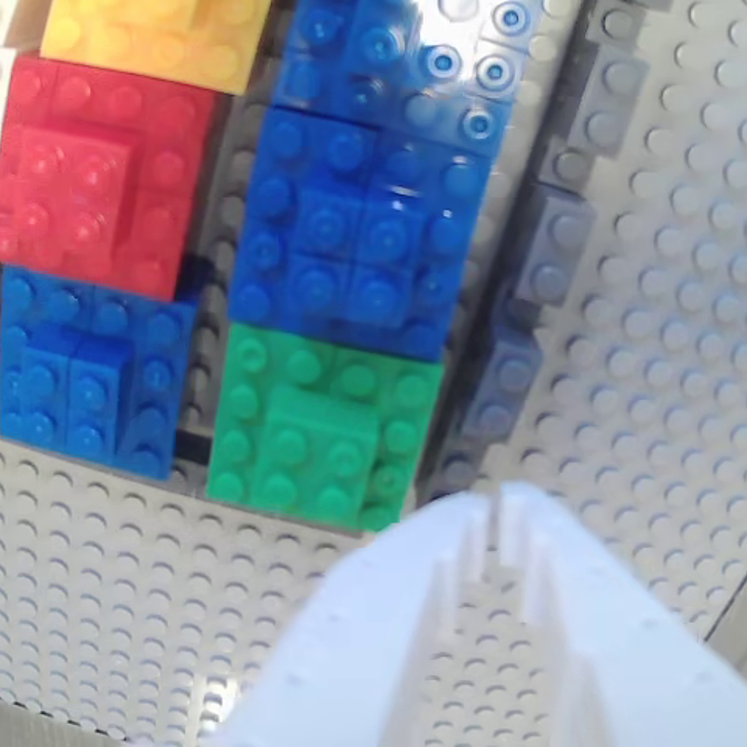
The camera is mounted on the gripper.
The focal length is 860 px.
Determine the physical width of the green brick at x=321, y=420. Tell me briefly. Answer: Something like 32 millimetres.
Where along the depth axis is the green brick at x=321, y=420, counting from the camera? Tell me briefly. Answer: I'd say 120 millimetres.
